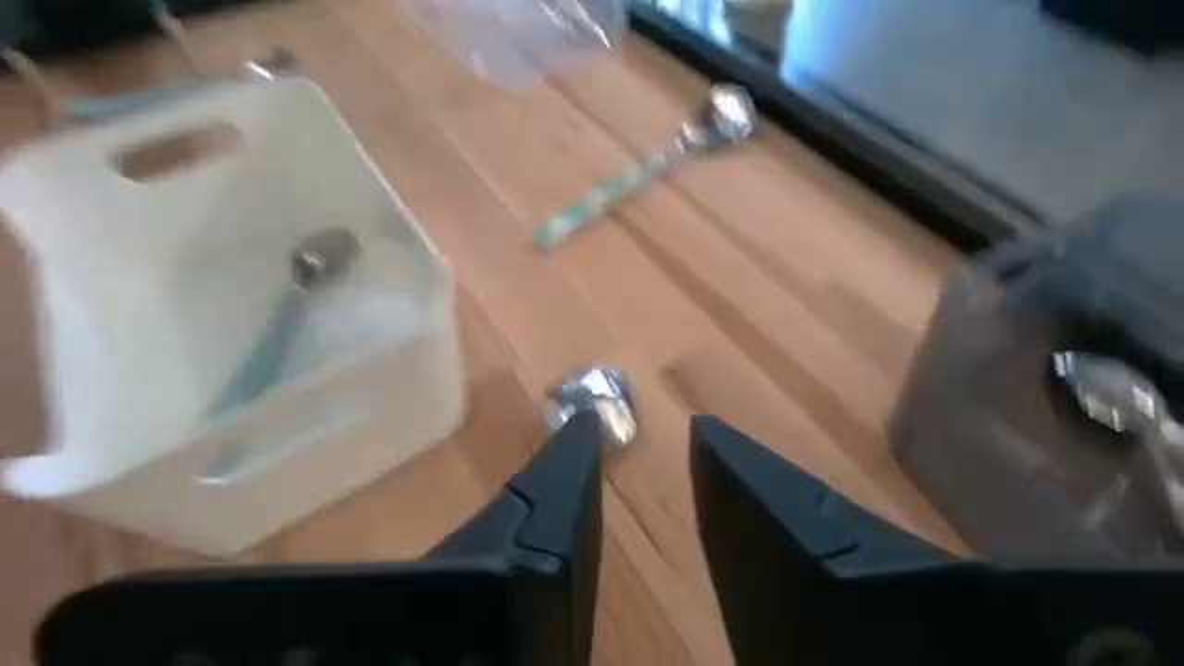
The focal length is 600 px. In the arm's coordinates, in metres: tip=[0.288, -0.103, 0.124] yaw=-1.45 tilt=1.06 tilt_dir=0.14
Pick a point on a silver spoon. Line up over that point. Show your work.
Silver spoon: pixel (1109, 387)
Going straight down, the gripper lands at: (647, 629)
Error right in the picture: about 0.203 m
Error up in the picture: about 0.092 m
Picture right, in the arm's axes = (cos(yaw), sin(yaw)) = (cos(-1.45), sin(-1.45)) = (0.121, -0.993)
Picture up, in the arm's axes = (-sin(yaw), cos(yaw)) = (0.993, 0.121)
Move = error right * picture right + error up * picture up = 0.203 * (0.121, -0.993) + 0.092 * (0.993, 0.121) = (0.116, -0.190) m
Goal = tip + move = (0.288, -0.103) + (0.116, -0.190) = (0.404, -0.293) m
Distance to move = sqrt(0.116^2 + (-0.190)^2) = 0.223 m
Lined up to begin with (within 0.02 m)? 0.223 >= 0.02, so no
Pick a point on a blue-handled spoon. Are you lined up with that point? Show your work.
Blue-handled spoon: pixel (278, 333)
Going straight down, the gripper lands at: (647, 629)
Error right in the picture: about -0.174 m
Error up in the picture: about 0.130 m
Picture right, in the arm's axes = (cos(yaw), sin(yaw)) = (cos(-1.45), sin(-1.45)) = (0.121, -0.993)
Picture up, in the arm's axes = (-sin(yaw), cos(yaw)) = (0.993, 0.121)
Move = error right * picture right + error up * picture up = -0.174 * (0.121, -0.993) + 0.130 * (0.993, 0.121) = (0.108, 0.189) m
Goal = tip + move = (0.288, -0.103) + (0.108, 0.189) = (0.396, 0.086) m
Distance to move = sqrt(0.108^2 + 0.189^2) = 0.218 m
Lined up (within 0.02 m)? 0.218 >= 0.02, so no
